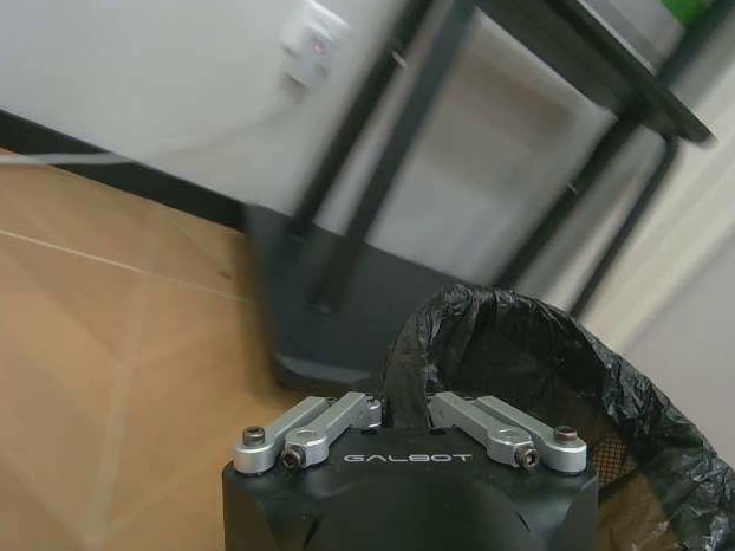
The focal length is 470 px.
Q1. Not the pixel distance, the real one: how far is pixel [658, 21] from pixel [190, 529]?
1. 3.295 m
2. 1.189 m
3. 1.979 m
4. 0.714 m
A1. 2

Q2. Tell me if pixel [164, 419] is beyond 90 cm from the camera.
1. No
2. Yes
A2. 1

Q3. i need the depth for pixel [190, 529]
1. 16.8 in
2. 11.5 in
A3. 1

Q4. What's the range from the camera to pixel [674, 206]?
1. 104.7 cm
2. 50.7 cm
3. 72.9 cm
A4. 1

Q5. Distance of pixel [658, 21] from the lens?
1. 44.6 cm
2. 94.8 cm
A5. 2

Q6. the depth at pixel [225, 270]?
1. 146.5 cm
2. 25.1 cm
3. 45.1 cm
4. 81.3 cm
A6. 4

